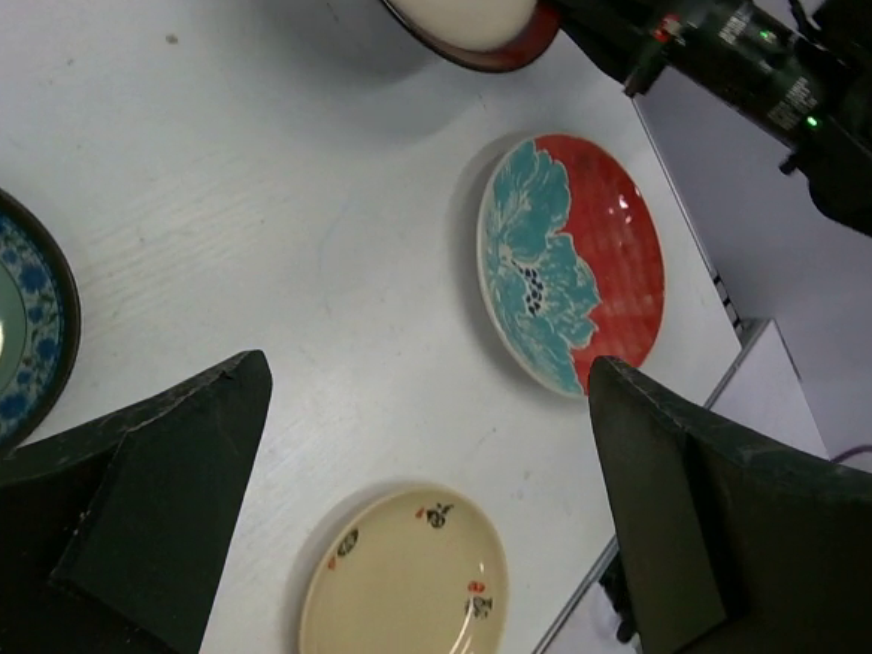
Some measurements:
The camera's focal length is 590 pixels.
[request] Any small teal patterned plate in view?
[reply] Yep.
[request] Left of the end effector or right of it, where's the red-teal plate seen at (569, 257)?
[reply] Right.
